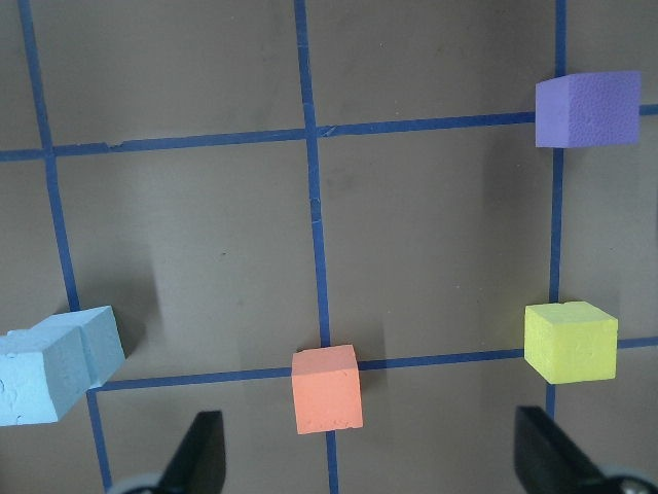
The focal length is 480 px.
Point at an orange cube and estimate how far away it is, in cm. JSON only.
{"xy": [325, 373], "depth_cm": 43.3}
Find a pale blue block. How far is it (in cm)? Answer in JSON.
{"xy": [104, 352], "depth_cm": 44.1}
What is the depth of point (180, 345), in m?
0.486
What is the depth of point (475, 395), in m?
0.508
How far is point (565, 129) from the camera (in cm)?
39.6
